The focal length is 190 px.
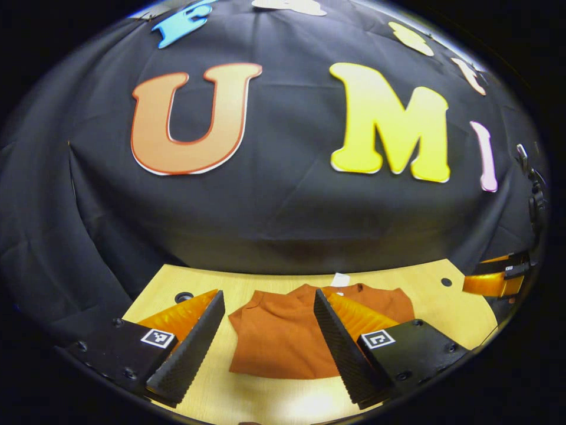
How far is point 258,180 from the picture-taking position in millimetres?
292

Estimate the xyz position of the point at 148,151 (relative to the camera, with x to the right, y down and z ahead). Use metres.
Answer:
(-0.227, -0.121, 0.247)

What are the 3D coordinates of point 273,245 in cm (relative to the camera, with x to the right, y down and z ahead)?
(-1.8, 7.4, 36.2)

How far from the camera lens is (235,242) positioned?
0.36 meters

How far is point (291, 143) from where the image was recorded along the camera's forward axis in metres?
0.26

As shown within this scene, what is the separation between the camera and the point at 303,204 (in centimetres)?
31.4

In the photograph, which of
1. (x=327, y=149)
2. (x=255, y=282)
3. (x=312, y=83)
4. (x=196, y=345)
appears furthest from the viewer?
(x=255, y=282)

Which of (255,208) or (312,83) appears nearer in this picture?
(312,83)

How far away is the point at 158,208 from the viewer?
0.32 m

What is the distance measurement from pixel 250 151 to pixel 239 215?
130 millimetres

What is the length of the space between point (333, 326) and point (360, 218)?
0.27 meters

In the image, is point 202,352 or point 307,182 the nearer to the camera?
point 202,352

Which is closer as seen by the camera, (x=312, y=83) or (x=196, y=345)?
(x=196, y=345)

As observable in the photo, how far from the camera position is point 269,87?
20.4 centimetres

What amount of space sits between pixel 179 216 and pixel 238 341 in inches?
11.84

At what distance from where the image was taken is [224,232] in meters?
0.35

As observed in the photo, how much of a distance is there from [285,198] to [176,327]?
26.3cm

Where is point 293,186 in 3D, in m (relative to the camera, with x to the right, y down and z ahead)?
(0.018, -0.047, 0.296)

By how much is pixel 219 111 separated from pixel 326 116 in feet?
0.50

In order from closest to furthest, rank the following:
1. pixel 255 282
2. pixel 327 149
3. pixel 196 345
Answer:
pixel 196 345, pixel 327 149, pixel 255 282

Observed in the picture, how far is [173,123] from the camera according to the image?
0.23 m

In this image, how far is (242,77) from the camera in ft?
0.64

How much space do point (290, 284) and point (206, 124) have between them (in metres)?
0.38
